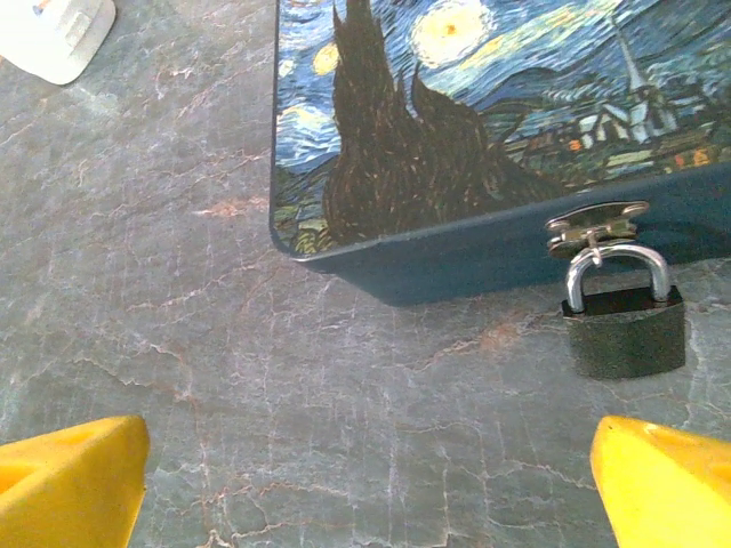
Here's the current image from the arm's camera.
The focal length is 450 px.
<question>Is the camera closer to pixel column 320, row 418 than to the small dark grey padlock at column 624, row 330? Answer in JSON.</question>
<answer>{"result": false}</answer>
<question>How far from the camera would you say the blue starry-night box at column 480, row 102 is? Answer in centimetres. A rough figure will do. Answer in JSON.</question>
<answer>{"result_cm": 11}</answer>
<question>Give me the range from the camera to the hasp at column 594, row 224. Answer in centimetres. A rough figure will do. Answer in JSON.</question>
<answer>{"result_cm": 11}</answer>
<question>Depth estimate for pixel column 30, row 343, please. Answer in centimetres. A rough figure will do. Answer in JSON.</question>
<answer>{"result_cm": 29}</answer>
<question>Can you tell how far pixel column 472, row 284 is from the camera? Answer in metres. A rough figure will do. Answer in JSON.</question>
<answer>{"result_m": 0.16}</answer>
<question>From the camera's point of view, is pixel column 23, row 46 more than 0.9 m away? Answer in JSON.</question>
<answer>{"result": false}</answer>
